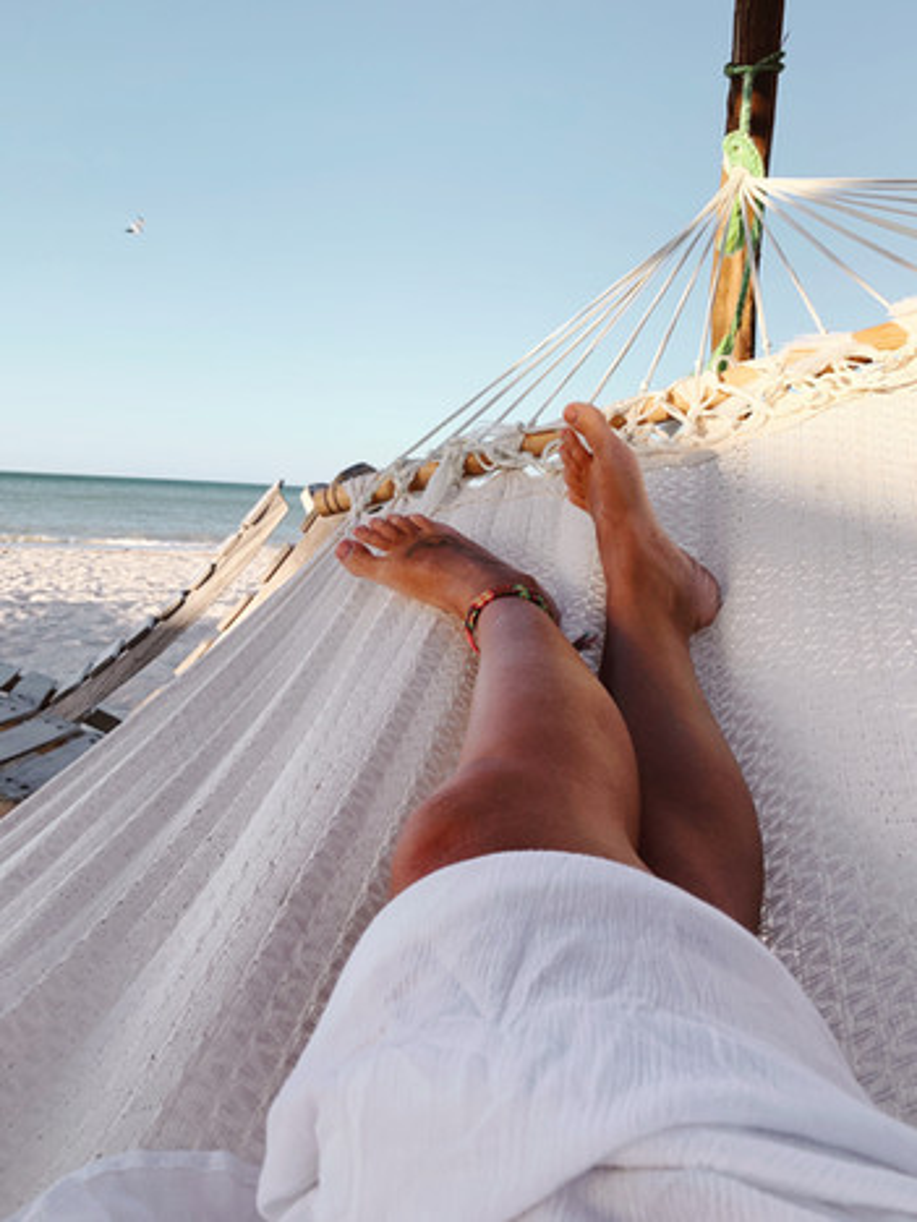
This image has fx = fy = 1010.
The green rope wrapping at column 756, row 168 width? Answer in meters.
=> About 0.06 m.
Could you tell me how far apart the red string anklet at column 502, row 594 and the green rope wrapping at column 756, row 168 really are? Answer in meters.
=> About 0.94 m.
checking depth order, the red string anklet at column 502, row 594 or the green rope wrapping at column 756, row 168 nearer the camera?
=> The red string anklet.
check: width of the red string anklet at column 502, row 594 < 0.03 m?
=> No.
